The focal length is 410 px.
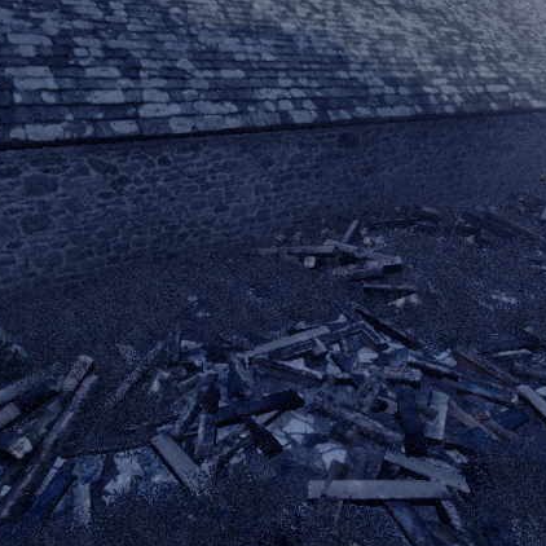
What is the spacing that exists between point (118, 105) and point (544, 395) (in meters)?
7.90

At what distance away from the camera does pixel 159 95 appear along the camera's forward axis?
7.69 metres

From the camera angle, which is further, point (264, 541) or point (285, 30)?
point (285, 30)

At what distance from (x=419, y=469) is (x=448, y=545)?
79cm

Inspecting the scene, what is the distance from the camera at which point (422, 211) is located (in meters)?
11.0

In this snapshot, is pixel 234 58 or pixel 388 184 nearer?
pixel 234 58

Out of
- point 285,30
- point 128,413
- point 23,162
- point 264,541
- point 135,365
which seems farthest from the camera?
point 285,30

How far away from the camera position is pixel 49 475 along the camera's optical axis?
4218 mm

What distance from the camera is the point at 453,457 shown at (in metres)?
4.38

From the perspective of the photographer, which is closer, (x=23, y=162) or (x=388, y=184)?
(x=23, y=162)

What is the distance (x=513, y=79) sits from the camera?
1338 cm

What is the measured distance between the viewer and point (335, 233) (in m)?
9.91

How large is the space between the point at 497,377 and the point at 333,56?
27.0ft

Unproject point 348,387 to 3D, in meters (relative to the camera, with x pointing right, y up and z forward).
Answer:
(1.02, -1.55, 5.54)

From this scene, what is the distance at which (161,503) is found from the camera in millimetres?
3821

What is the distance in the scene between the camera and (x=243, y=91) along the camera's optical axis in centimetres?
855

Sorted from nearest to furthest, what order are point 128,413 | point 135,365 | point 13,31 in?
point 128,413 < point 135,365 < point 13,31

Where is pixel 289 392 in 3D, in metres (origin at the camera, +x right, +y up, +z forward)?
(0.20, -1.52, 5.17)

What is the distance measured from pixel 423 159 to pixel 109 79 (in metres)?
8.19

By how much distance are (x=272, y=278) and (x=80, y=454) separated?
15.6 ft

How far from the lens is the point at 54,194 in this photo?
697cm

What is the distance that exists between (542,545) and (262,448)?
2.67 metres

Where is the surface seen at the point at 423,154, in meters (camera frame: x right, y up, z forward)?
(4.13, 3.22, 11.51)
